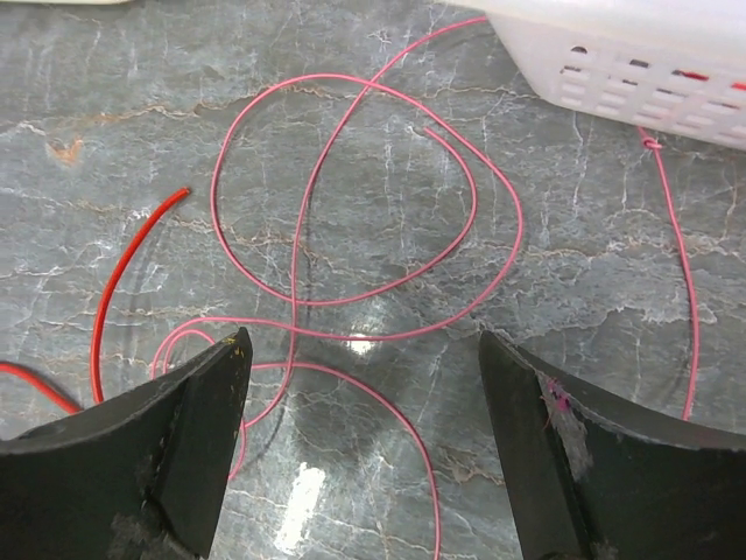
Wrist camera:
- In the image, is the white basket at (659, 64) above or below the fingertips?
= above
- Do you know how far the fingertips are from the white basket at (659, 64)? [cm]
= 10.5
